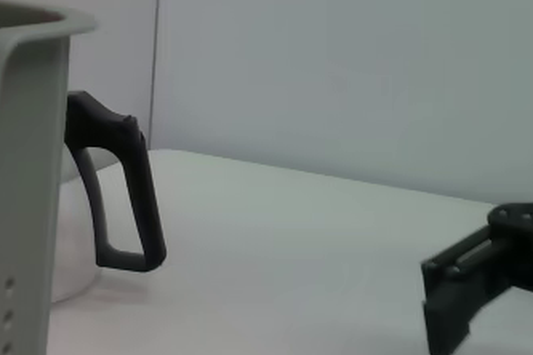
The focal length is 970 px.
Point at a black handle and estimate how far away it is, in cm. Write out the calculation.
Pixel: (93, 127)
Edge pixels: (94, 98), (139, 271)
Apparent size = sqrt((139 - 94)^2 + (271 - 98)^2) = 179 px
True size ≈ 10.6 cm
Distance from the camera = focal length * true size / apparent size = 970 * 10.6 / 179 = 57.4 cm
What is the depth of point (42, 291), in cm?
30.1
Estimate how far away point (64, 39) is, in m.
0.281
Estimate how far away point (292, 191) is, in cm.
84.9
